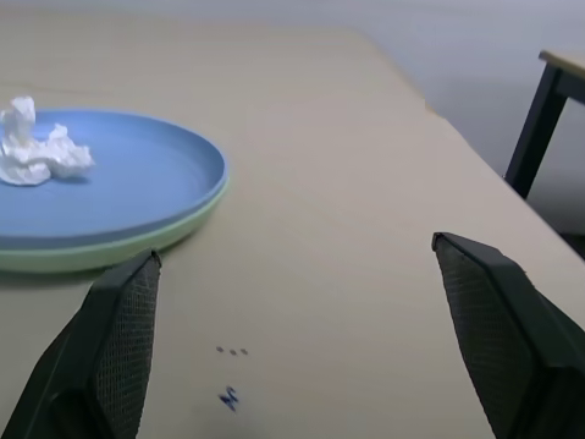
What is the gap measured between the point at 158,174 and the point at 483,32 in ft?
3.095

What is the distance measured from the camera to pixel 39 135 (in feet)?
1.133

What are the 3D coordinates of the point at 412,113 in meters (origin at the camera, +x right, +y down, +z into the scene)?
(0.139, -0.124, 0.575)

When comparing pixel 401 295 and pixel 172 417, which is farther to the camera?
pixel 401 295

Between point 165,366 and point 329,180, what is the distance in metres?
0.227

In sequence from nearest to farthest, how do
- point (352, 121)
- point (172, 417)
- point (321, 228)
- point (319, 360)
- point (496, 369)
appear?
1. point (496, 369)
2. point (172, 417)
3. point (319, 360)
4. point (321, 228)
5. point (352, 121)

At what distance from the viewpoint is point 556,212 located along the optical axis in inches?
54.36

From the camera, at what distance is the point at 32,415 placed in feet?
0.232

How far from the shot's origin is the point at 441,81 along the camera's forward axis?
109.4 cm

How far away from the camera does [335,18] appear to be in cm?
98.7

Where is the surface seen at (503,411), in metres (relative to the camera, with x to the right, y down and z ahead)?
(0.040, 0.036, 0.092)

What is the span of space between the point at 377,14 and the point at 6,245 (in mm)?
945

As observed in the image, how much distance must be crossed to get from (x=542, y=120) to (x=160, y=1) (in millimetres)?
817

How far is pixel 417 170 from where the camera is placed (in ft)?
1.428

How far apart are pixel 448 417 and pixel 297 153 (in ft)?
0.909

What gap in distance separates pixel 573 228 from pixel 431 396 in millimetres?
1413

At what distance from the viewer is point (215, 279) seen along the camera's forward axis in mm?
267

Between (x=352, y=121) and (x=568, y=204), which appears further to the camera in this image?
(x=568, y=204)

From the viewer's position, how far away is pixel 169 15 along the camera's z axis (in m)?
0.929

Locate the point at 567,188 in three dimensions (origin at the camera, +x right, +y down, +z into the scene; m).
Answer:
(0.742, -0.082, 1.344)

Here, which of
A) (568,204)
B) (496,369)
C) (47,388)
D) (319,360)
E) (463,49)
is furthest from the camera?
(568,204)

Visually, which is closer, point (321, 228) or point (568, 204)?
point (321, 228)

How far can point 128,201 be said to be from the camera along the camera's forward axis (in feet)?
1.032
